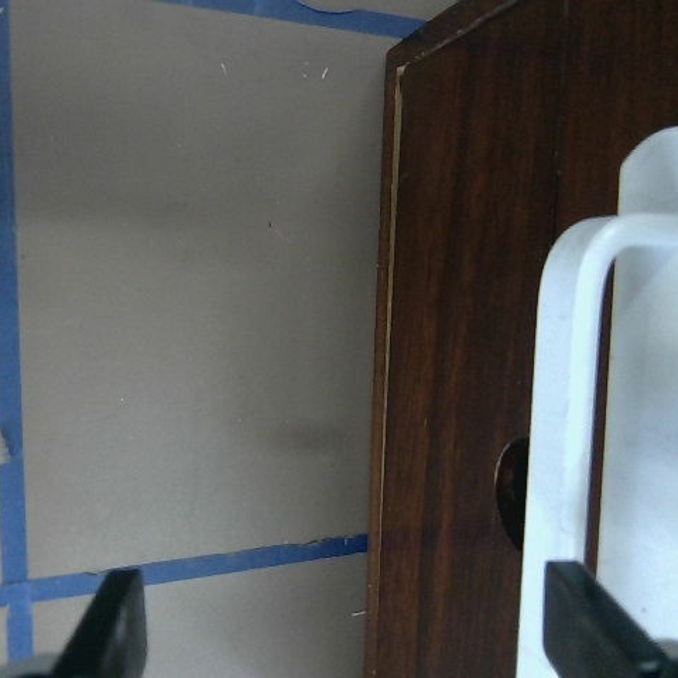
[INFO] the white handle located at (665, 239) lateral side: right
